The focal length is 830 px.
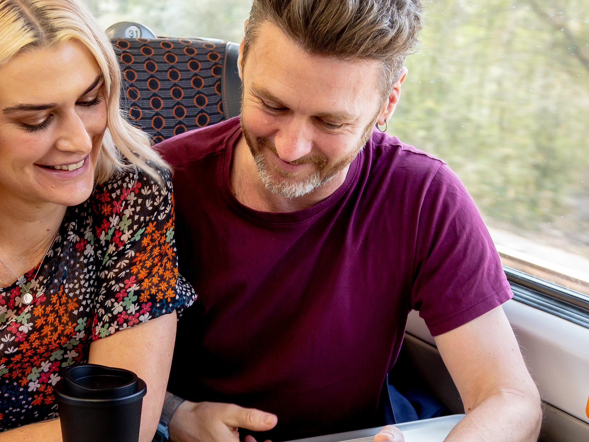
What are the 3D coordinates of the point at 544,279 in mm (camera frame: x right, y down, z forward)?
(540, 127, 1783)

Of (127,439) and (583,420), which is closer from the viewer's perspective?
(127,439)

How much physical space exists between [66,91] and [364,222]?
56cm

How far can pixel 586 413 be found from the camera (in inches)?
58.9

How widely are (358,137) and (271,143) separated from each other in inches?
5.6

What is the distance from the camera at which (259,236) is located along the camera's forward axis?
144cm

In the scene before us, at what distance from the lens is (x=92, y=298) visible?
133 cm

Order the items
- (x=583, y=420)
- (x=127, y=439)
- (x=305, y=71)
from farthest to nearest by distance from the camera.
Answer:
1. (x=583, y=420)
2. (x=305, y=71)
3. (x=127, y=439)

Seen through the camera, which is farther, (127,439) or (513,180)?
(513,180)

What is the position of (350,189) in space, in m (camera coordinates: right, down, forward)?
(0.10, -0.06, 1.46)

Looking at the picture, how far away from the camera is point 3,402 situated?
1.31 m

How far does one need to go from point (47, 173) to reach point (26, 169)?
30 mm

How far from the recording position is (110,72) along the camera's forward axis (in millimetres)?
1239

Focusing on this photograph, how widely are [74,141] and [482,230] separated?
71cm

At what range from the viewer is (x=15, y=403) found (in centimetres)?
131

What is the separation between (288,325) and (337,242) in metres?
0.17

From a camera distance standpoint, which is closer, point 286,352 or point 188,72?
point 286,352

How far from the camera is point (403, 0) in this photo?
4.34 ft

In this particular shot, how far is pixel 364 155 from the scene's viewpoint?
4.93ft

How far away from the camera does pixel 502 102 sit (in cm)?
185

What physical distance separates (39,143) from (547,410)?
106 cm

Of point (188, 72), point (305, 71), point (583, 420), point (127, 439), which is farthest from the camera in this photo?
point (188, 72)

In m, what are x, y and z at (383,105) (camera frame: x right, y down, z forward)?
(0.15, -0.19, 1.38)
